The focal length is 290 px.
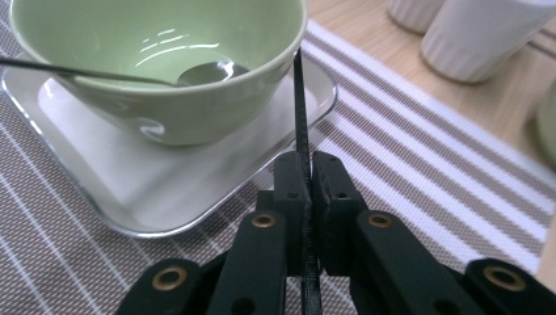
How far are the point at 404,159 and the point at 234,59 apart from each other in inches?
5.06

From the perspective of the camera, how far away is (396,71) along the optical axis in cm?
22.9

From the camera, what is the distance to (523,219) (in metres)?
0.167

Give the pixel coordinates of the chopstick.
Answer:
(302, 124)

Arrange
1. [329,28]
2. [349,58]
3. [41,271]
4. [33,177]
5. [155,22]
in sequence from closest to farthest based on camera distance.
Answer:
1. [41,271]
2. [33,177]
3. [155,22]
4. [349,58]
5. [329,28]

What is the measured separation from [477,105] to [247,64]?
0.180 meters

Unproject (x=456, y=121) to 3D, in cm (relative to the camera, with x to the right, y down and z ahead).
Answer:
(13.0, -2.6, 20.6)

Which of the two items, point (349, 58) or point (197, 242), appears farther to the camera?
point (349, 58)

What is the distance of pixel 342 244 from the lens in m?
0.077

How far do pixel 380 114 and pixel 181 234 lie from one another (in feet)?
0.491

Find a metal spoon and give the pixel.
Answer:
(210, 72)

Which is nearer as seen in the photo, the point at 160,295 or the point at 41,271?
the point at 160,295

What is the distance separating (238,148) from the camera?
0.168m

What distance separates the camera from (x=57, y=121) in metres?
0.161

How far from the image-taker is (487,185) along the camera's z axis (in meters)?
0.178

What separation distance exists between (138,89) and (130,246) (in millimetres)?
78

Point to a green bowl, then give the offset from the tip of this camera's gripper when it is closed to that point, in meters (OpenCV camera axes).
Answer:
[158, 64], offset (-0.085, -0.065, 0.062)

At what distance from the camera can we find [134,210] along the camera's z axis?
0.462 feet

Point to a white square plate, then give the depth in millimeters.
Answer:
[197, 190], 151 millimeters

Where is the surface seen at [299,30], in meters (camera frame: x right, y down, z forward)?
(0.009, -0.055, 0.124)

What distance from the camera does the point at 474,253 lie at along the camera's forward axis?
0.498 feet
